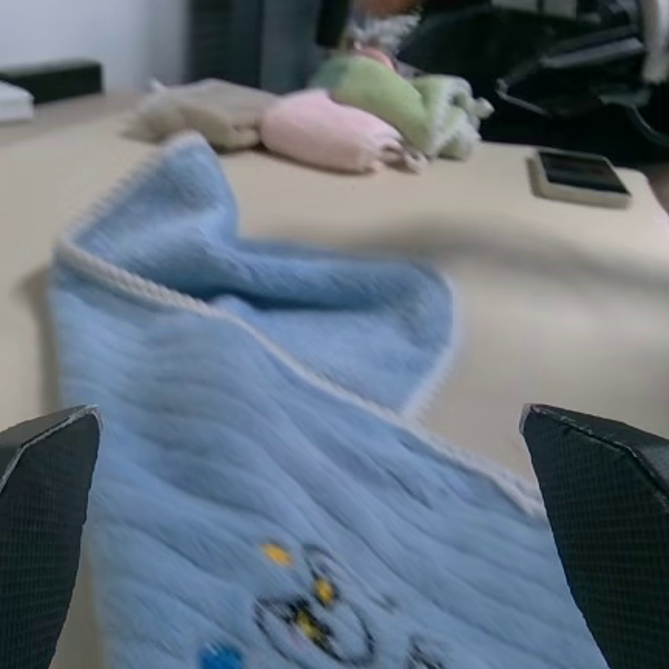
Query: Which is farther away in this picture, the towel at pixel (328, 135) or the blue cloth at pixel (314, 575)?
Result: the towel
